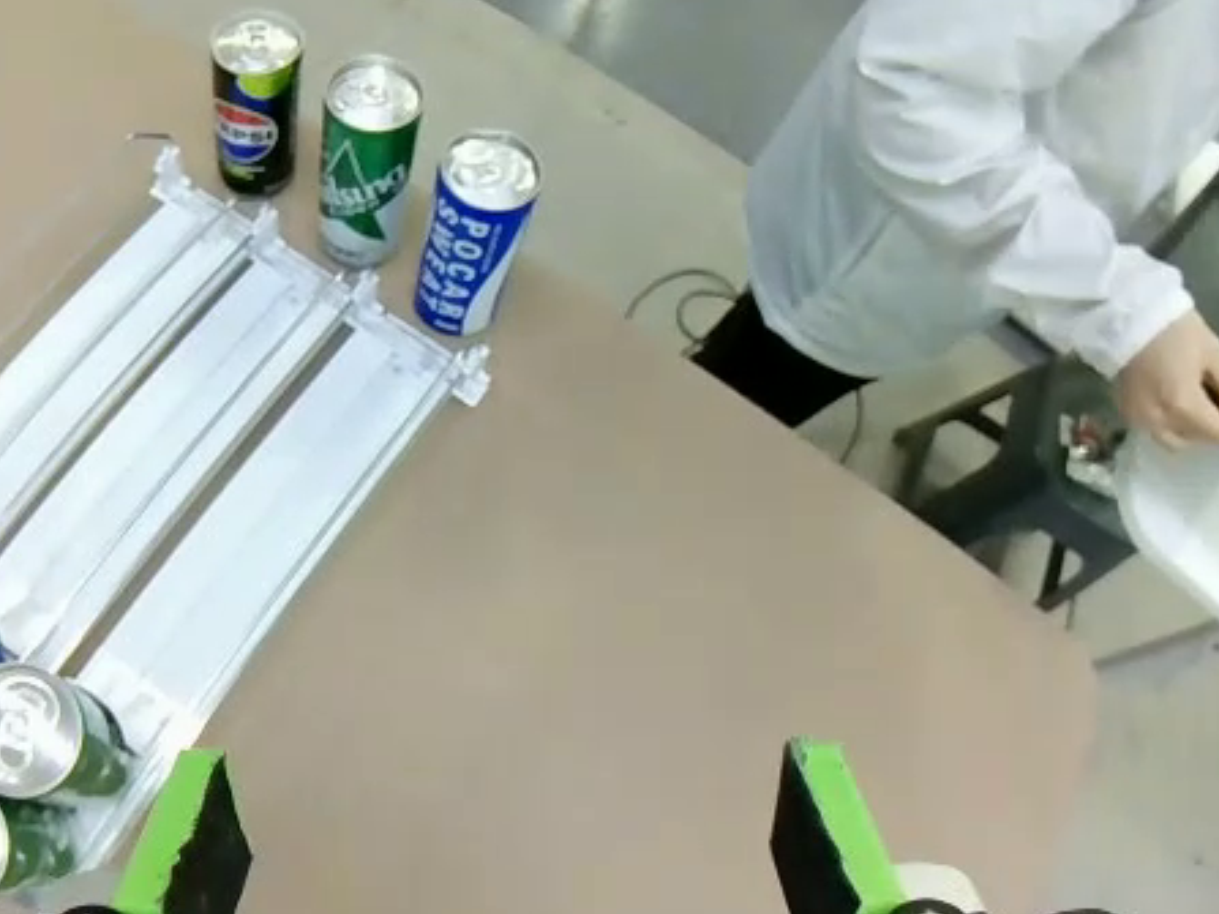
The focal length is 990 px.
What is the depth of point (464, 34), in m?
1.834
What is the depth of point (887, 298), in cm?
72.2
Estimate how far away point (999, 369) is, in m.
1.827
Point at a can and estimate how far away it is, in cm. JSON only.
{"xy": [369, 102], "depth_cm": 48.0}
